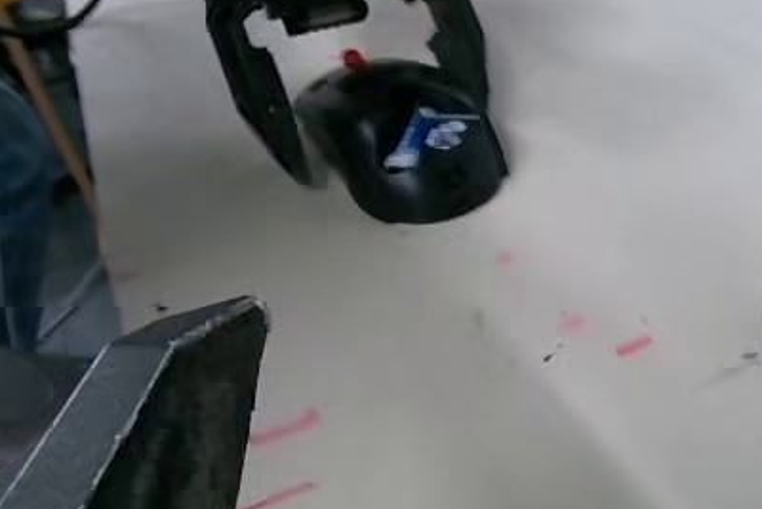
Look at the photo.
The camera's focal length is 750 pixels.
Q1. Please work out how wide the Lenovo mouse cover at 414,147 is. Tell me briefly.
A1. 5.5 cm or so.

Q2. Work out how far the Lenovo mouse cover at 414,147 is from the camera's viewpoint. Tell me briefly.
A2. Close to 26.1 cm.

